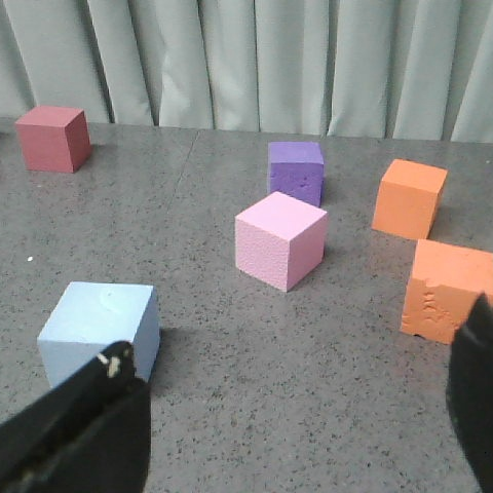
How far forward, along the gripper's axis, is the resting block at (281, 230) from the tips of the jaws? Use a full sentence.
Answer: Measured along the approach axis, the fingertips are short of the resting block at (281, 230) by 31.3 cm.
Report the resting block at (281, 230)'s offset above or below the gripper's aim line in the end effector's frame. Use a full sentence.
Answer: For the arm to point straight at the resting block at (281, 230), its up/down shift in the tool frame is 7.9 cm down.
